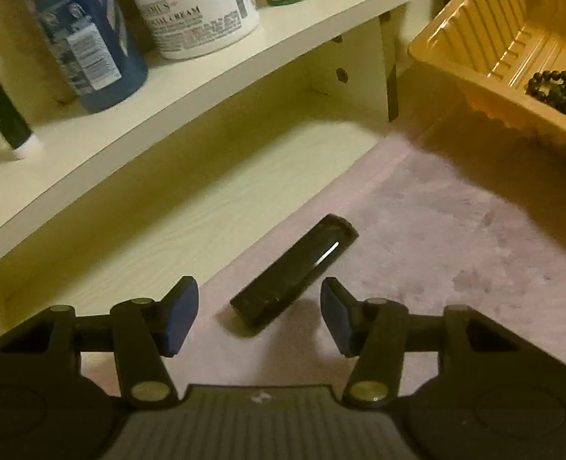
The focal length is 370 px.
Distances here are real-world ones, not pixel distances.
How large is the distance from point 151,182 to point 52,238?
0.281 ft

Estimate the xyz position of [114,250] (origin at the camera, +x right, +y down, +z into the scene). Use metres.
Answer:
(-0.115, 0.016, 0.239)

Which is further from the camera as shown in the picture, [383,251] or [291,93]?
[291,93]

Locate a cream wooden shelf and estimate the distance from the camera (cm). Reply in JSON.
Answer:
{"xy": [220, 77], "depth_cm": 15.3}

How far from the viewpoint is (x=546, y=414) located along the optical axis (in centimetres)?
4.8

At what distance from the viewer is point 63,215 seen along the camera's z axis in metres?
0.232

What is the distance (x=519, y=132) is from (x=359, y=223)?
128 mm

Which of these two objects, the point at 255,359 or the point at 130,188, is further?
the point at 130,188

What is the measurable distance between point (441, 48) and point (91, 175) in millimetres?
217

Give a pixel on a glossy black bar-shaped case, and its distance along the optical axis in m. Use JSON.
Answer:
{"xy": [293, 274], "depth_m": 0.172}

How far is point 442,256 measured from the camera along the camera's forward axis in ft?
0.557

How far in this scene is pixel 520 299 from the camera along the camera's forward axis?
0.471ft

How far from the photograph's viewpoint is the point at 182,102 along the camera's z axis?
0.488 feet

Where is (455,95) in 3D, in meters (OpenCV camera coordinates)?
(0.130, -0.097, 0.245)

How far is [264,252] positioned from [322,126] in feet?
0.389

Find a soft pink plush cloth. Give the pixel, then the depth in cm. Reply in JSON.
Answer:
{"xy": [493, 277], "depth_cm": 15.5}

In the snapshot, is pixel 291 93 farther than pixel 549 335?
Yes

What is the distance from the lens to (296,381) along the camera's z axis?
0.149 metres

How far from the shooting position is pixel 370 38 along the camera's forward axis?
0.705 ft

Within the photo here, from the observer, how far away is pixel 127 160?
148 millimetres
